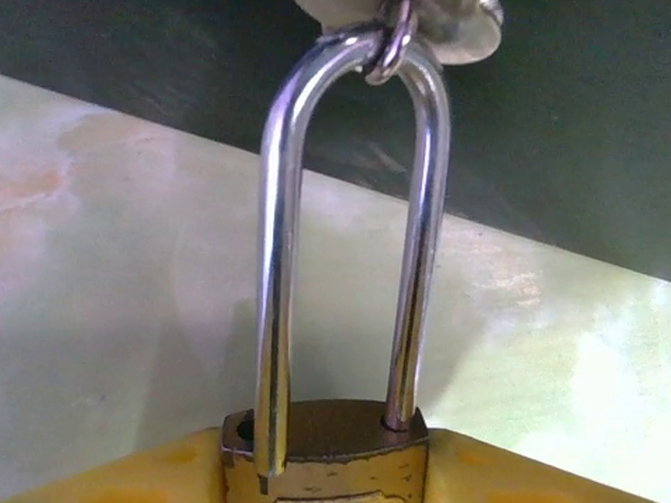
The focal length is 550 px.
Taking depth into account, the padlock at (325, 484) and pixel (619, 203) are 7.0 cm apart.
The direct distance between pixel (51, 246) and pixel (525, 66) works out to 8.1 cm.
The depth of the padlock at (325, 484) is 7.6 cm.
